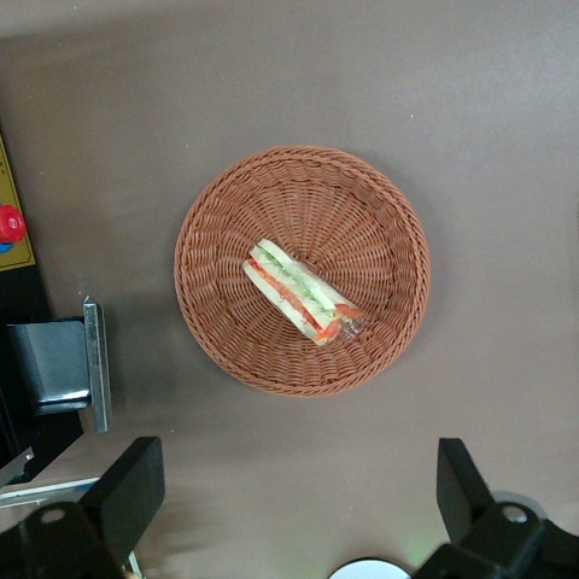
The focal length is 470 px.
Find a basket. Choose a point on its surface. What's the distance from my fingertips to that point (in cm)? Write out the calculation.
Where the fingertips would meet: pixel (303, 445), depth ≈ 16.3 cm
Basket: pixel (209, 302), depth ≈ 57.0 cm
Forward = object depth - fingertip depth = 57.0 - 16.3 = 40.7 cm
Right of the fingertips ≈ -14.5 cm
Down from the fingertips ≈ -4.5 cm
Total distance = √(forward² + right² + down²) = √(40.7² + (-14.5)² + (-4.5)²) = 43.4 cm
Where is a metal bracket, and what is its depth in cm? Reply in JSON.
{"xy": [64, 367], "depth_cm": 55.3}
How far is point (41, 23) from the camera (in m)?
0.522
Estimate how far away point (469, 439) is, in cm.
64.5
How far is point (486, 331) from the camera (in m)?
0.606
